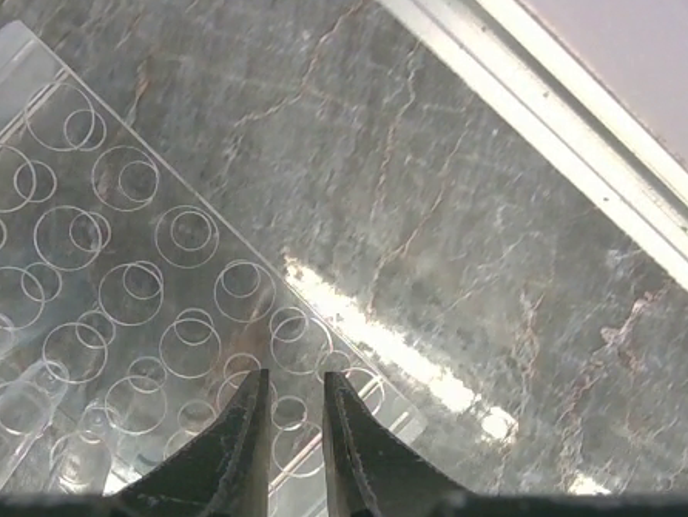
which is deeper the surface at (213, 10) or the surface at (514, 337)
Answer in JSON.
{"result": "surface at (514, 337)"}
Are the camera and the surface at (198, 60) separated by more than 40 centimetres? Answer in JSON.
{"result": false}
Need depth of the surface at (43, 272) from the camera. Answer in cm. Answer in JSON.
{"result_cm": 16.6}
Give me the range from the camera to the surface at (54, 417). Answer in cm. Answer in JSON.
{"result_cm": 17.1}
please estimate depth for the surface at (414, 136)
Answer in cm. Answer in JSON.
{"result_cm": 18.2}
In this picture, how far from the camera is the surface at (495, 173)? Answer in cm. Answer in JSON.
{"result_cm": 18.9}
